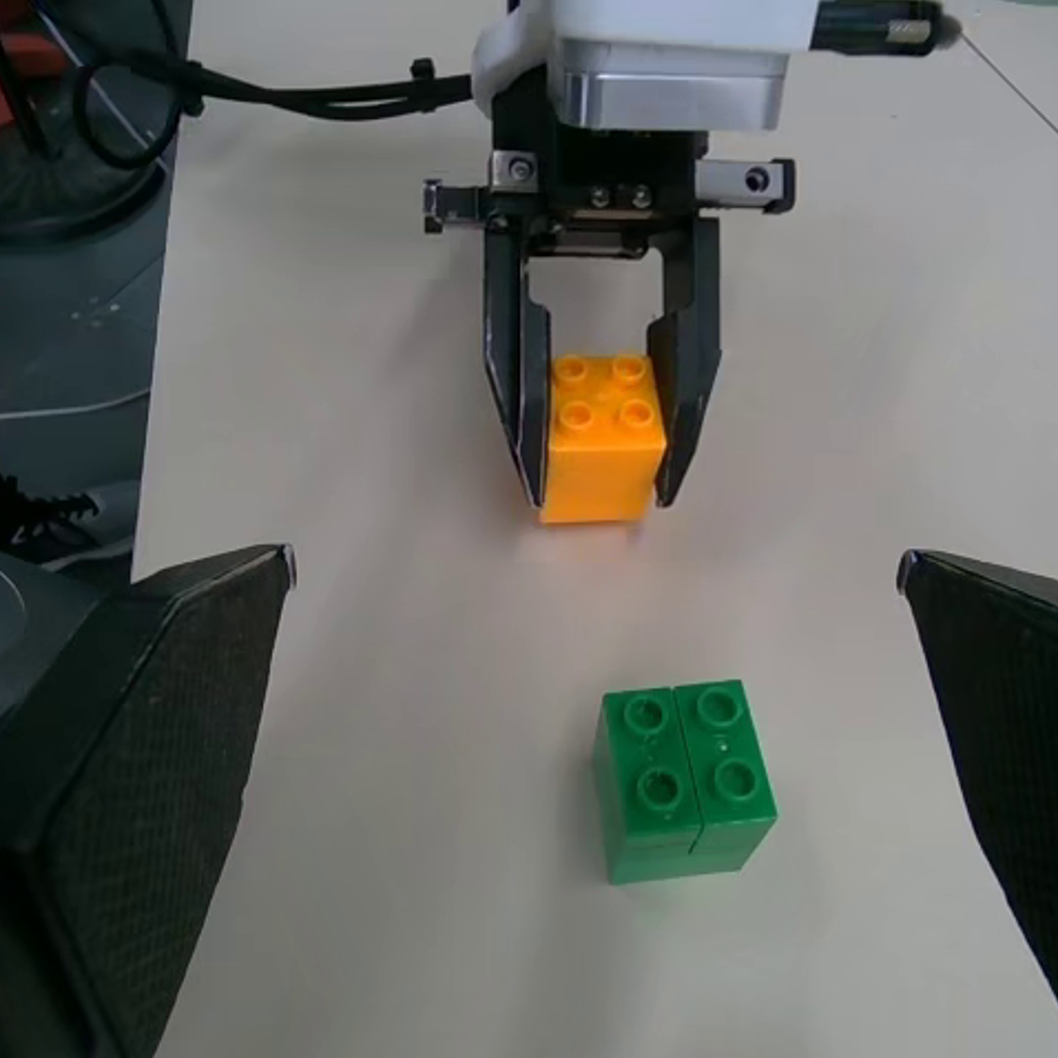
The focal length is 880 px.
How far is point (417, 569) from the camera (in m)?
0.24
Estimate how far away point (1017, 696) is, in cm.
7.8
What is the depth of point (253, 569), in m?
0.09
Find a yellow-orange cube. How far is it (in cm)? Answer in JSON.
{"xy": [603, 430], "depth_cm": 21.9}
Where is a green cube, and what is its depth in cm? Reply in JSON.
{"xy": [689, 775], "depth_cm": 17.1}
